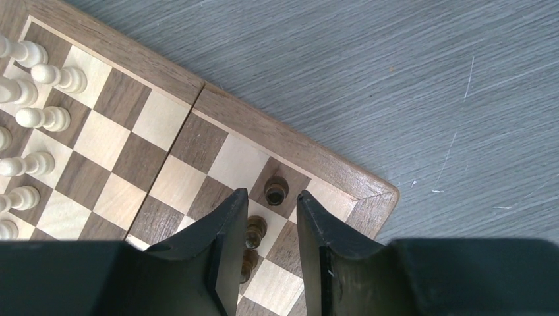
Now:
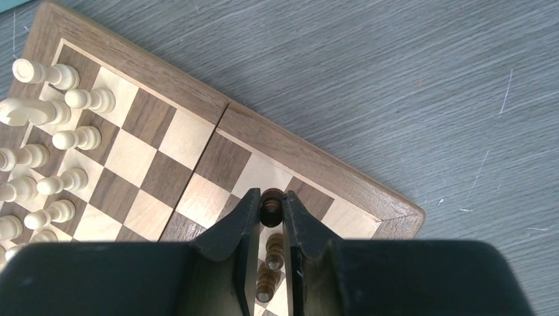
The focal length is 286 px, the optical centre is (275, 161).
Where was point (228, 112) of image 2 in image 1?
[204, 92]
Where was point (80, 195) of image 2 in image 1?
[46, 181]
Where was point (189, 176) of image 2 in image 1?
[164, 157]
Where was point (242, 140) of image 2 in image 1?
[219, 120]
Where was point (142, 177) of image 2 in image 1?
[114, 160]
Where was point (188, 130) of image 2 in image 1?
[163, 111]
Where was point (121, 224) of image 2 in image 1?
[90, 211]
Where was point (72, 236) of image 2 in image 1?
[35, 226]
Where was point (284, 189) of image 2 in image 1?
[261, 170]
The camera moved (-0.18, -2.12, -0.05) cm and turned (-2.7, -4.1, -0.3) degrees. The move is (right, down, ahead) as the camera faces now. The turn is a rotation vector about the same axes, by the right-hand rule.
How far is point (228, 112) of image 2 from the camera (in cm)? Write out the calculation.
In image 1: (204, 92)
Lens distortion: small
With the camera's turn undone = (204, 92) rotated by (2.7, 4.1, 0.3) degrees = (225, 78)
Disparity in y = 78 - 112 = -34 px
Pixels from centre = 78 - 161 = -83 px
Depth = (focal length · move down - pixels from centre · move ahead) / disparity = (286 · (-2.12) - (-83) · (-0.05)) / (-34) = (-606.32 - 4.15) / (-34) = -610.47 / (-34) = 18.0 cm
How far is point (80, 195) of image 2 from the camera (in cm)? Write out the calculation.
In image 1: (46, 181)
Lens distortion: small
With the camera's turn undone = (46, 181) rotated by (2.7, 4.1, 0.3) degrees = (78, 166)
Disparity in y = 166 - 195 = -29 px
Pixels from centre = 166 - 161 = 5 px
Depth = (focal length · move down - pixels from centre · move ahead) / disparity = (286 · (-2.12) - 5 · (-0.05)) / (-29) = (-606.32 - (-0.25)) / (-29) = -606.07 / (-29) = 20.9 cm
